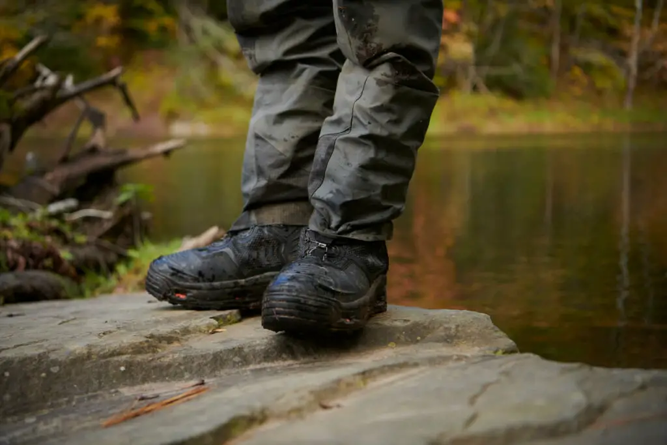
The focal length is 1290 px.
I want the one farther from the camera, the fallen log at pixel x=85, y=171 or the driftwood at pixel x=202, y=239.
fallen log
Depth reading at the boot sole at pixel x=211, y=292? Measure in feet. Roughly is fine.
8
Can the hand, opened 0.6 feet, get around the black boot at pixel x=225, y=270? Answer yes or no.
yes
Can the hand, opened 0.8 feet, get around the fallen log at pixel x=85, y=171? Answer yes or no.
yes
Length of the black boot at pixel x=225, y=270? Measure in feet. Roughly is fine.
1
